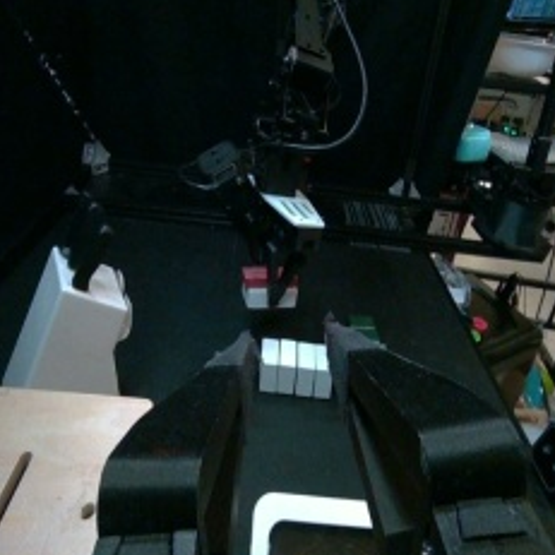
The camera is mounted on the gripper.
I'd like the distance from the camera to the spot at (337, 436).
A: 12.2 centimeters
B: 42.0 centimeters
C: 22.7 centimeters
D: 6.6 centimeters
B: 42.0 centimeters
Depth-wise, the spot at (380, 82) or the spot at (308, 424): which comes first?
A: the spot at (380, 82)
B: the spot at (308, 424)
B: the spot at (308, 424)
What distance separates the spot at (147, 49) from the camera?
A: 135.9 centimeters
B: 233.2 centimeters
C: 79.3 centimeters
C: 79.3 centimeters
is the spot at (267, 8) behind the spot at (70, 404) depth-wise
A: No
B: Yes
B: Yes
